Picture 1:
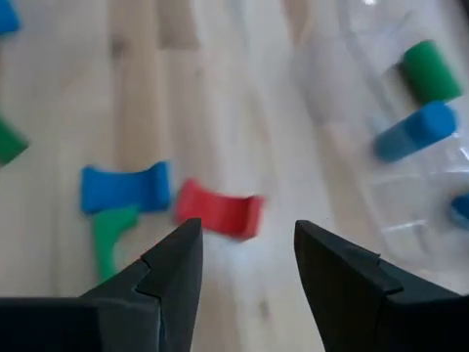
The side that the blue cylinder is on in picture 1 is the right.
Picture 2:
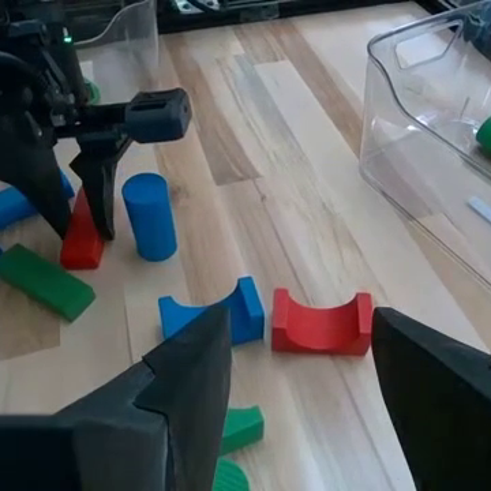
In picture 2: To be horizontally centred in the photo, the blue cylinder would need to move right.
